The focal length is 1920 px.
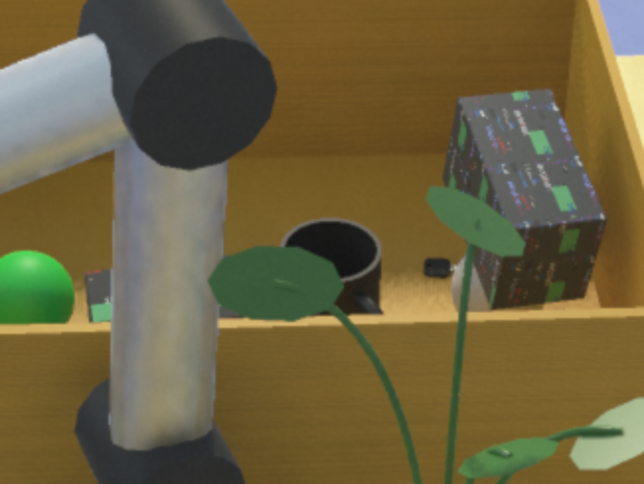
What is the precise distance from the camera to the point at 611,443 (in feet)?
2.77

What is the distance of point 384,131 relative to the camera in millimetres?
1508

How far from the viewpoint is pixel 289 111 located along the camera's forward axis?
1492mm

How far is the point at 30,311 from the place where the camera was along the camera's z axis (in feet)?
4.27

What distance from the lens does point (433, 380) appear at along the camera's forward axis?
1141 millimetres

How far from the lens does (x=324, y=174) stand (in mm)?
1502

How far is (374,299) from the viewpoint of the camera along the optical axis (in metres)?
1.28

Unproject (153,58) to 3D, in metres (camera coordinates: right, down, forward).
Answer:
(-0.077, -0.084, 0.879)

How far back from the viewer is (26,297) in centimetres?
130.0

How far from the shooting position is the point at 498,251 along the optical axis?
0.85 metres
